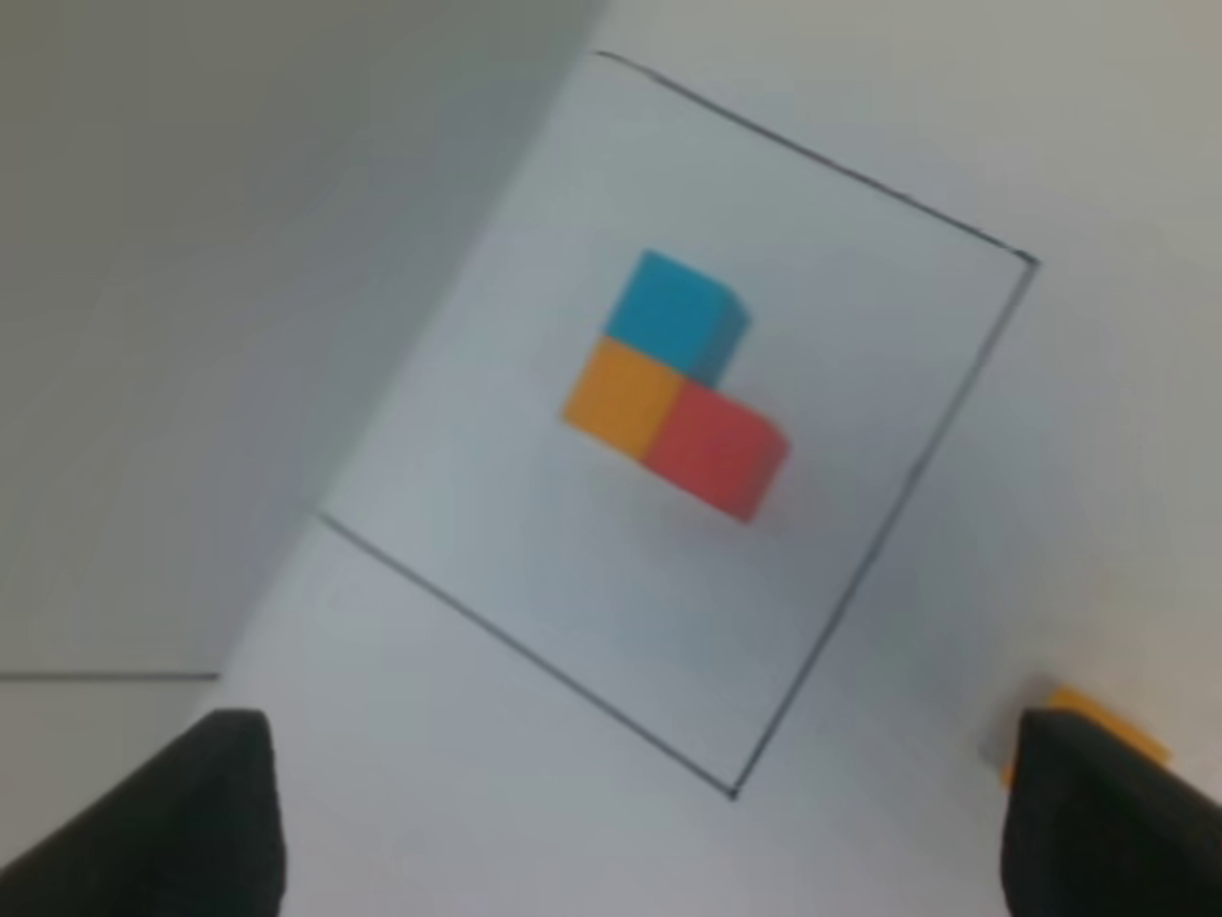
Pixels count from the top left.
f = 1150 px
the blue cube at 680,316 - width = 5.1cm
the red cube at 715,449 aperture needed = 5.0cm
